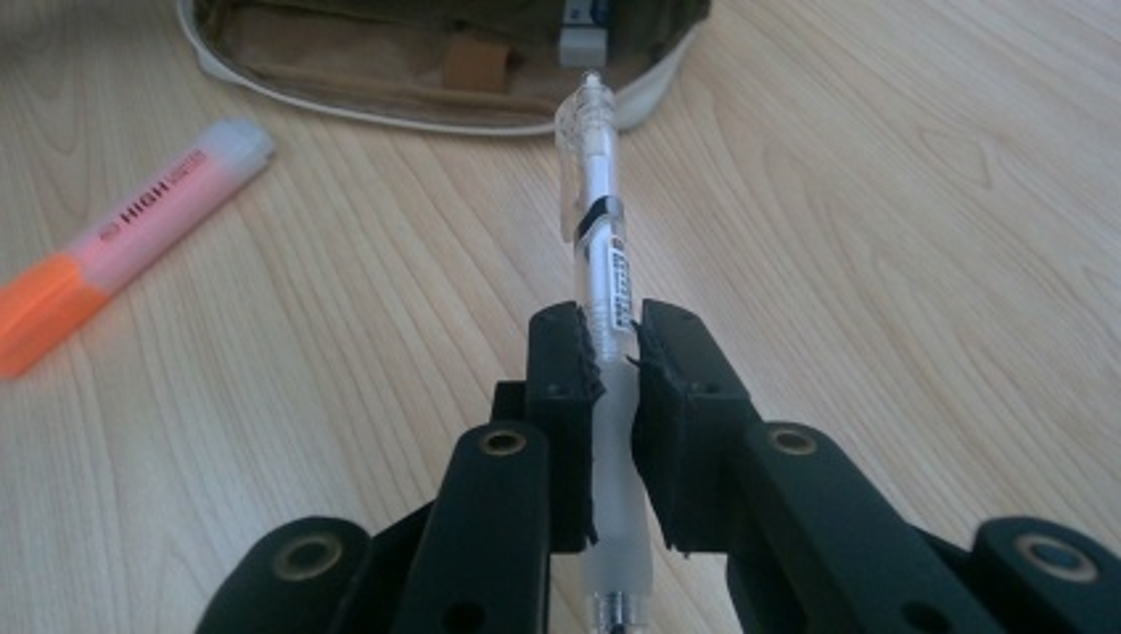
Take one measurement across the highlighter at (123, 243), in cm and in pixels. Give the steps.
True size ≈ 2.3 cm
Opposite edges: (103, 218), (145, 269)
Size in pixels = √((145 − 103)² + (269 − 218)²) = 66 px
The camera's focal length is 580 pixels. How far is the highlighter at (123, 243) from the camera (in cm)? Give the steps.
Depth = focal length × true size ÷ size in pixels = 580 × 2.3 ÷ 66 = 20.2 cm
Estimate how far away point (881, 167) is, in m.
0.201
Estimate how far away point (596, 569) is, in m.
0.083
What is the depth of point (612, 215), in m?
0.110
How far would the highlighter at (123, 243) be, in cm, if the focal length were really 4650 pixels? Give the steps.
Depth = focal length × true size ÷ size in pixels = 4650 × 2.3 ÷ 66 = 162.0 cm
